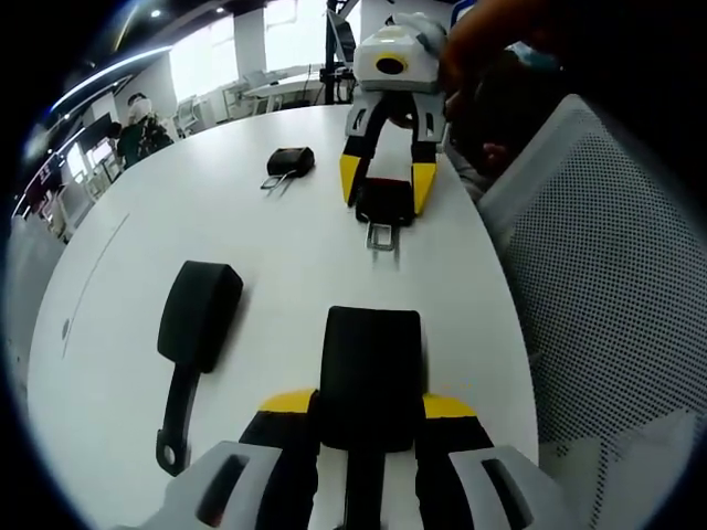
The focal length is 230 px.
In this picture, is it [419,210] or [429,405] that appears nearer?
[429,405]

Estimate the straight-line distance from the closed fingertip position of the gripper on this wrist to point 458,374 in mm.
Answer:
57

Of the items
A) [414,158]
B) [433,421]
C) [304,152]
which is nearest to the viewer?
[433,421]

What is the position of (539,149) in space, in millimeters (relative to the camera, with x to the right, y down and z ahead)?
(174, -133, 156)

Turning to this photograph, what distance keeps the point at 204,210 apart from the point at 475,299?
301 mm

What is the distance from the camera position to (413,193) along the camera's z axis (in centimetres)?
19.5

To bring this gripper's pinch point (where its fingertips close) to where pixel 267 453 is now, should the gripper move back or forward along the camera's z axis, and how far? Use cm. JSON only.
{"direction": "back", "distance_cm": 6.2}

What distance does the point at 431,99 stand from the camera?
169mm

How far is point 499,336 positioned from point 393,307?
80mm

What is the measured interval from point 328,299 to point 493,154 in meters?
0.545

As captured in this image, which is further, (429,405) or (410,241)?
(410,241)

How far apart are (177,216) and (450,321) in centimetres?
33.2

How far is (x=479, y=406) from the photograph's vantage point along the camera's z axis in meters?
0.117

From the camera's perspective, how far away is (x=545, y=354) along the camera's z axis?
0.468 feet

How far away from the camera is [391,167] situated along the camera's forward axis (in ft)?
0.875

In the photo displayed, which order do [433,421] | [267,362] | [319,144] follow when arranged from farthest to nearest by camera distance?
[319,144] → [267,362] → [433,421]

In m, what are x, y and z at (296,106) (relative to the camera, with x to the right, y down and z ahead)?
(-0.641, -1.661, 1.675)

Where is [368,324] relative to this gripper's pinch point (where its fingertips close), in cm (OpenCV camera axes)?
(-0.2, -3.8, 0.1)

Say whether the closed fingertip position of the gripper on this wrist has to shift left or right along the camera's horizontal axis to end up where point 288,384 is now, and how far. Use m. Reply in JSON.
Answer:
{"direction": "left", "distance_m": 0.049}

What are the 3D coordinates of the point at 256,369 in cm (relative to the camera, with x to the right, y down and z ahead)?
(-6.8, 5.5, 13.0)

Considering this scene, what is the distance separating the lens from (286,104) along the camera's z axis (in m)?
1.634

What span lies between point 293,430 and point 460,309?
0.431ft

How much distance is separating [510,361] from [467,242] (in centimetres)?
11.0

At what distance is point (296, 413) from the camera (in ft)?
0.266

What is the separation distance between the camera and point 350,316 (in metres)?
0.121

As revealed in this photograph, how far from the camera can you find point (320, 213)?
0.212m

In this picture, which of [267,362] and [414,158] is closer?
[267,362]
